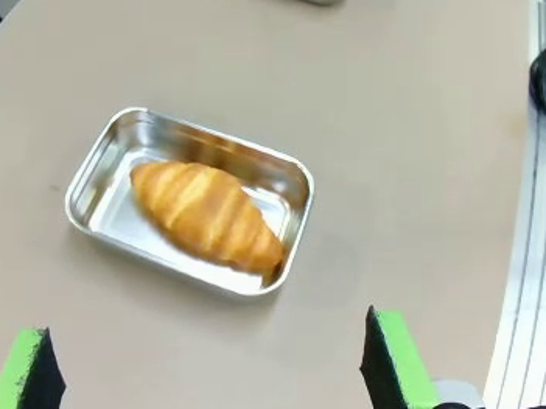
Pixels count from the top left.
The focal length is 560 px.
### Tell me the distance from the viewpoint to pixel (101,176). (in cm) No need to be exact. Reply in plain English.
From the look of it, pixel (101,176) is 48 cm from the camera.

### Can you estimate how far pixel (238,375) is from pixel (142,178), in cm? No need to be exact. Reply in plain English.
Measured in 3D, the distance from pixel (142,178) to pixel (238,375) is 19 cm.

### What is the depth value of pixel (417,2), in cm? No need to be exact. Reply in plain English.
Pixel (417,2) has a depth from the camera of 68 cm.

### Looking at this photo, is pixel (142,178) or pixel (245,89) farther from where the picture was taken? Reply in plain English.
In terms of distance to the camera, between pixel (142,178) and pixel (245,89) the larger belongs to pixel (245,89).

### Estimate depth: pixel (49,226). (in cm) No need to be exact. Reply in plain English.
Pixel (49,226) appears at a camera distance of 47 cm.

